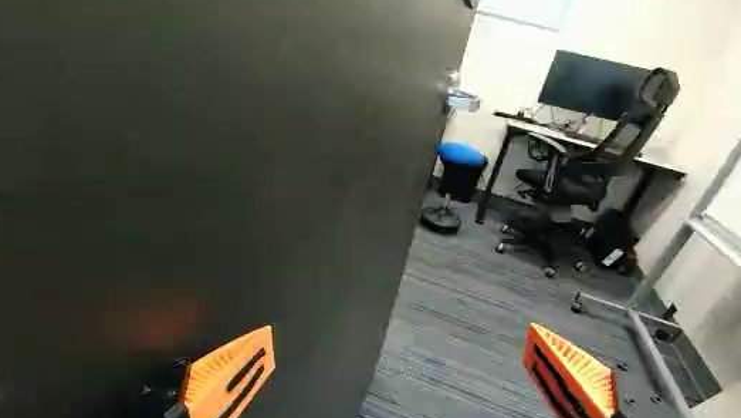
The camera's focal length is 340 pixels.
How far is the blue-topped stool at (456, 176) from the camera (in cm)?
227.9
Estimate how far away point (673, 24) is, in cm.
224.8
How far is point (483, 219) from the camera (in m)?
2.826
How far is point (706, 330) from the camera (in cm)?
165.0
